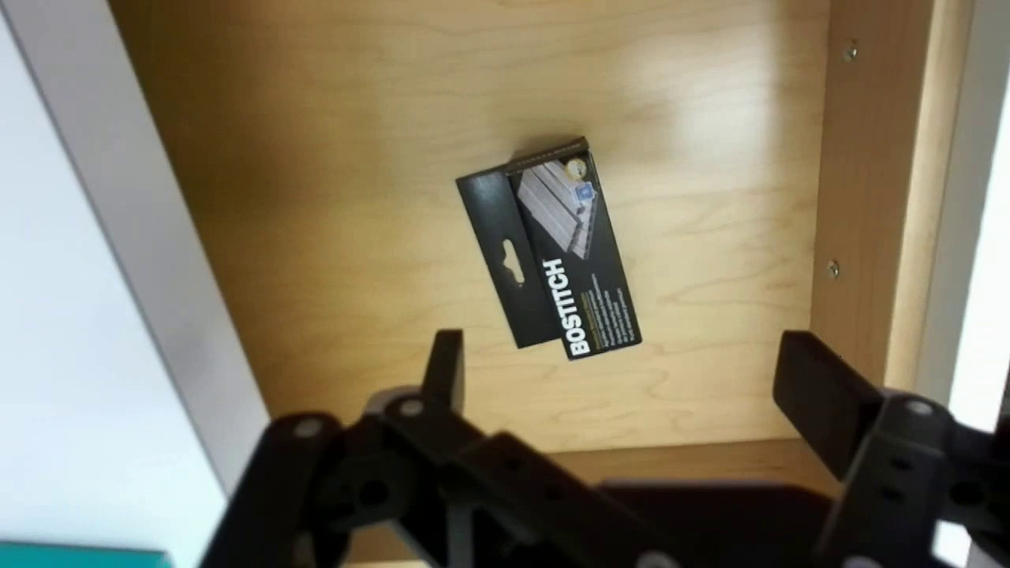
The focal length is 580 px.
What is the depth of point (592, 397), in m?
0.369
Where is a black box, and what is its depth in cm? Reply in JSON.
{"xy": [552, 248], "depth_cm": 30.5}
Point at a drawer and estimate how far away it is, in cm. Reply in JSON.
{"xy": [864, 196], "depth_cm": 25.1}
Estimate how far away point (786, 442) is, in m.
0.368
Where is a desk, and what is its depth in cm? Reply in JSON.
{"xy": [70, 315], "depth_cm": 18.4}
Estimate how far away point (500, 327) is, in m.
0.351
